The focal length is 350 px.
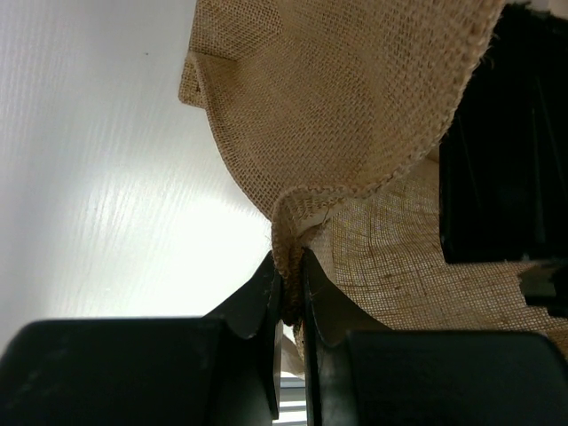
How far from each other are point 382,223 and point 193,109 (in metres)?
0.172

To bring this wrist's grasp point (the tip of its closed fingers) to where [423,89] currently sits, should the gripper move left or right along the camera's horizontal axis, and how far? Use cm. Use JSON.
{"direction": "right", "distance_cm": 4.0}

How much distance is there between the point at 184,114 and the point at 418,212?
0.657 ft

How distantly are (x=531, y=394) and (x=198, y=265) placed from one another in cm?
32.4

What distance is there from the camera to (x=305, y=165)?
0.144m

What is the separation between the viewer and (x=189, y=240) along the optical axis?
0.318 meters

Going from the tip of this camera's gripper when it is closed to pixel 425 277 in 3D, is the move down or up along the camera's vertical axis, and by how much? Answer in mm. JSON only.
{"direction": "down", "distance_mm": 26}

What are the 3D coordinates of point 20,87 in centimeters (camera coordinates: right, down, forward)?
(-17.5, -8.2, 22.4)

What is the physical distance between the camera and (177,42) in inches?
9.69

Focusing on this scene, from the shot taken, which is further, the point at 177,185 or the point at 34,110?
the point at 177,185

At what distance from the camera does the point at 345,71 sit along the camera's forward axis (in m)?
0.140

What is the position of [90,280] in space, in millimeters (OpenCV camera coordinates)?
(-172, 58, 298)

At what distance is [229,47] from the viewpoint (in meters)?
0.247

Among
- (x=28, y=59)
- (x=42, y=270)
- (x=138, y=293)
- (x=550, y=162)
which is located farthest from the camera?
(x=138, y=293)

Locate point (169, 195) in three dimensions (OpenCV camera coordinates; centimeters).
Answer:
(-10.0, -1.5, 29.2)

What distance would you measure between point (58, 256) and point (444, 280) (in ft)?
0.979

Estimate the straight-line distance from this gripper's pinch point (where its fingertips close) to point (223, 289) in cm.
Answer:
22.6

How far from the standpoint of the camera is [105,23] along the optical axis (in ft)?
0.742

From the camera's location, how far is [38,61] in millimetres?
222

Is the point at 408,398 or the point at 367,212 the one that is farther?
the point at 367,212

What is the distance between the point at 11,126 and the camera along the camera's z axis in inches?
9.10

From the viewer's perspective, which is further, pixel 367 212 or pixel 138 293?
pixel 138 293

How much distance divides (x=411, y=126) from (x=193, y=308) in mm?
305

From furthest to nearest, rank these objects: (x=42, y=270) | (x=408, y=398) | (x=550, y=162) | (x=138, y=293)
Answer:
(x=138, y=293)
(x=42, y=270)
(x=550, y=162)
(x=408, y=398)

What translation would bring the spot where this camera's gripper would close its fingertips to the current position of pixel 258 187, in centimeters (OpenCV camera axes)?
(-1.4, -3.0, 0.1)

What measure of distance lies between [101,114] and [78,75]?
0.090ft

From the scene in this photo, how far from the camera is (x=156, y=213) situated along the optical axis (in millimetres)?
295
